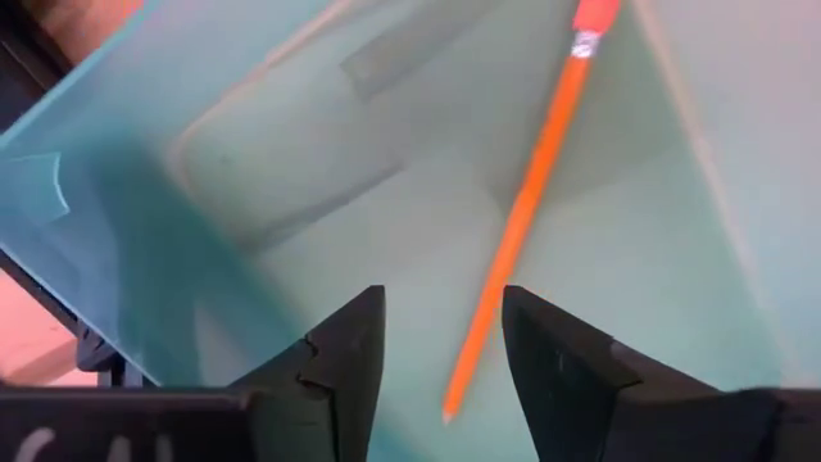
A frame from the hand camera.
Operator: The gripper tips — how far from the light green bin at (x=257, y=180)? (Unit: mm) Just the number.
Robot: 102
